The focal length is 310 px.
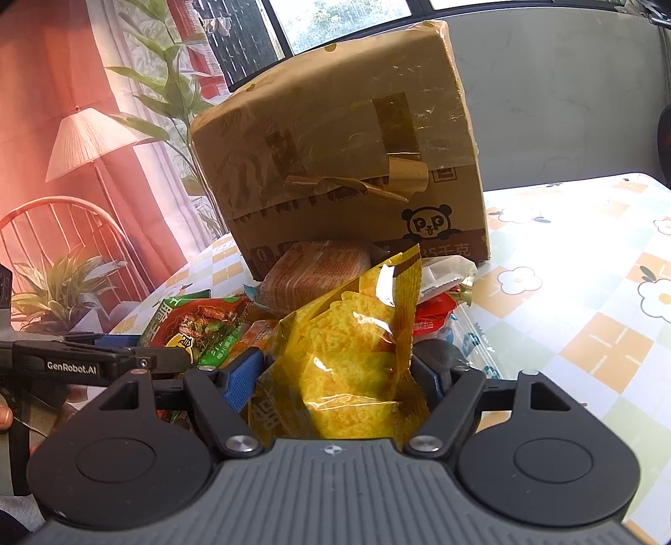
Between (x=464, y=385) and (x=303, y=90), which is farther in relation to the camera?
(x=303, y=90)

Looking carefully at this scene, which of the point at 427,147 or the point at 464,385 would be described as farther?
the point at 427,147

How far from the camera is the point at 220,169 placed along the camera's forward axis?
0.324 metres

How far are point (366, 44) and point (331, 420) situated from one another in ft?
0.840

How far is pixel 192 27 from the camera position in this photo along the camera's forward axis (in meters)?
0.643

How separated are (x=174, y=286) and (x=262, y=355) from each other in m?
0.495

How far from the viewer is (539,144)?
3.801 ft

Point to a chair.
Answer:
[63,243]

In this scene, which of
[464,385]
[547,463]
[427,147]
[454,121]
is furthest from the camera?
[427,147]

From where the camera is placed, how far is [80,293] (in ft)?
1.487

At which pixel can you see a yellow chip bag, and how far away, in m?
(357, 344), 0.118 m

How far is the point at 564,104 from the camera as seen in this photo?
996 mm

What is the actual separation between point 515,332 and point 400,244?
5.60 inches

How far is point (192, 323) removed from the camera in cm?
23.5

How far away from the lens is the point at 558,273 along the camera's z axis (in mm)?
223

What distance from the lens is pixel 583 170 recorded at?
44.51 inches

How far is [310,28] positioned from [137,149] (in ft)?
4.194

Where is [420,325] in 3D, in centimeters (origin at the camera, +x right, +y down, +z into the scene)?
(5.4, 3.1, 18.9)

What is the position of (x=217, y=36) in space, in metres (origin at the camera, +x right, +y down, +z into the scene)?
(-0.697, -1.441, 1.377)
